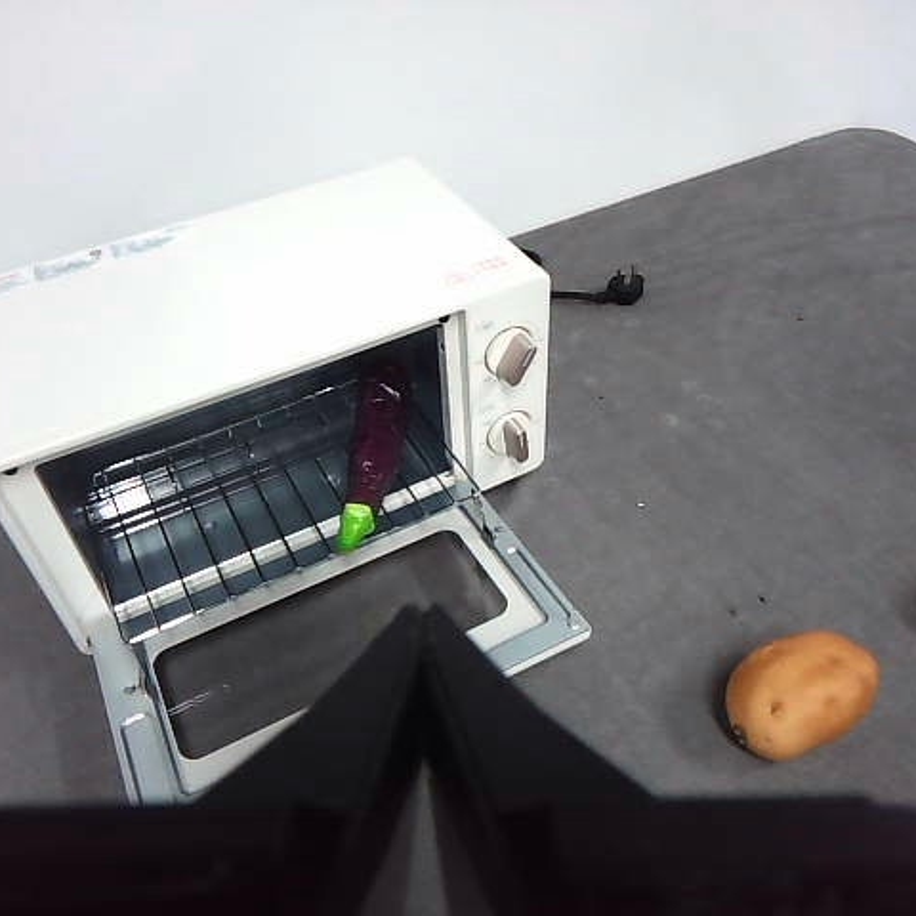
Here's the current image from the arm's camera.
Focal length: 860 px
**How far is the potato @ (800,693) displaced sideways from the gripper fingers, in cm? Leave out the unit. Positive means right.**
21.4

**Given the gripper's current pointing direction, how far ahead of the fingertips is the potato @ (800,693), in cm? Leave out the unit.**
31.1

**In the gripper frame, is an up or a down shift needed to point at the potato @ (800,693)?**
down

